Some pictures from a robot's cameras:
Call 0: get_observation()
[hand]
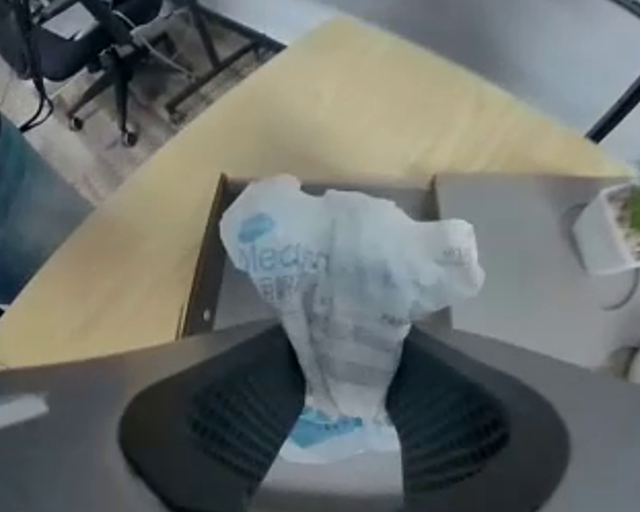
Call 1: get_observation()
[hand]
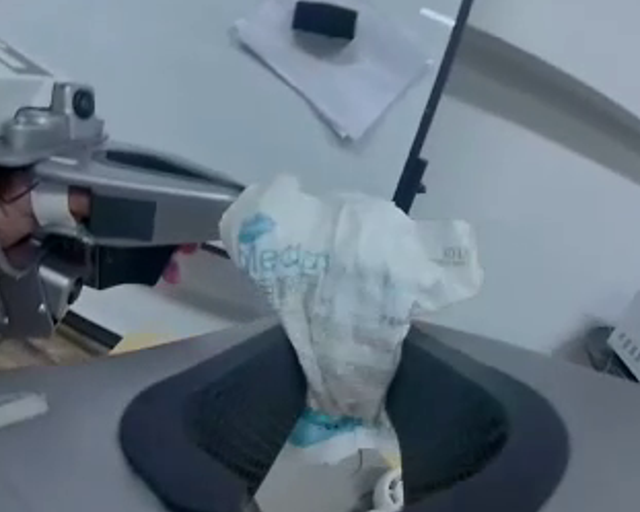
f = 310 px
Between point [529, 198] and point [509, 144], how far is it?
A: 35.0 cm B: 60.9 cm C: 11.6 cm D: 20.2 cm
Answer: D
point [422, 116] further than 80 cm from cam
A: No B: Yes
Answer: A
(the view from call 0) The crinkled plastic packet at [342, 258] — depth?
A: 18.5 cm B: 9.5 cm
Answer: B
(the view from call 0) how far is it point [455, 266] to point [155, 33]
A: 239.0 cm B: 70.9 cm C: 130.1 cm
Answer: A
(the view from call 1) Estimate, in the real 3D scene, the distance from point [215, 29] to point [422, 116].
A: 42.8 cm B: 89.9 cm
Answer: A
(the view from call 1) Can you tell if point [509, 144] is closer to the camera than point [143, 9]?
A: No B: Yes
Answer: A
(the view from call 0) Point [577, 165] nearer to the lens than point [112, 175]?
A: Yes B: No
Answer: A
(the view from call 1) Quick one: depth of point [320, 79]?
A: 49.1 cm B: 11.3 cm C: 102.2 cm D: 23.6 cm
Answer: A
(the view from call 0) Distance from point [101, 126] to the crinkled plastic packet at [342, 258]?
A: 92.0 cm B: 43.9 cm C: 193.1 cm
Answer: C
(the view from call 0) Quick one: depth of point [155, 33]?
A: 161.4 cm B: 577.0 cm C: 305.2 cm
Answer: A
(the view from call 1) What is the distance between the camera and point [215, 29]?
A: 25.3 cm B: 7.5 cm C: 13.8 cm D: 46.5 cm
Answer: D
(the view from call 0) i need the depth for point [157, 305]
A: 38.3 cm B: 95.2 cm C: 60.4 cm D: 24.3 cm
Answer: D
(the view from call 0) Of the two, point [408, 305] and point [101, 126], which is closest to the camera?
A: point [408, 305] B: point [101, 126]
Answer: A
